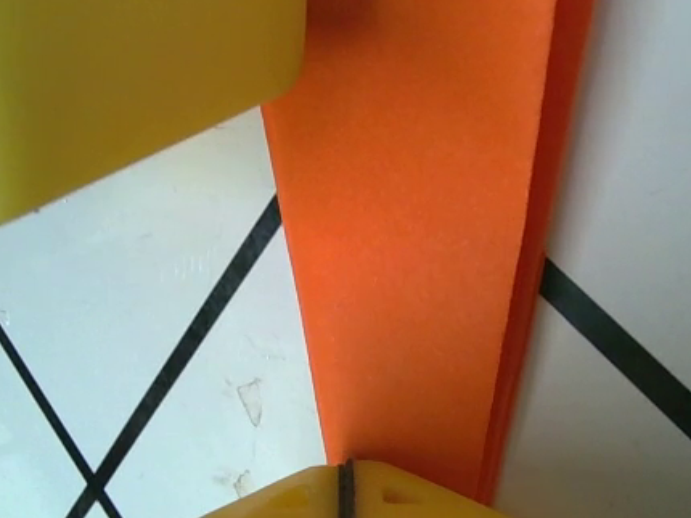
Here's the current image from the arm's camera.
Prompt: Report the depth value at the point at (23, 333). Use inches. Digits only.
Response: 5.6

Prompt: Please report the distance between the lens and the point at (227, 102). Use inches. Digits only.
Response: 2.5

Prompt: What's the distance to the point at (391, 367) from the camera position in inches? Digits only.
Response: 3.4

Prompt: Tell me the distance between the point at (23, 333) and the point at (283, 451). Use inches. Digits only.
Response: 3.0

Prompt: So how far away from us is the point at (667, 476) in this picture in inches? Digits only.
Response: 2.9

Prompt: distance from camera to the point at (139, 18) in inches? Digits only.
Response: 2.0

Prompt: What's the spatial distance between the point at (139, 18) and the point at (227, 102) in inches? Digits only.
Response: 0.5

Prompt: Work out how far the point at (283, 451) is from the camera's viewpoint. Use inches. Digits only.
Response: 4.1

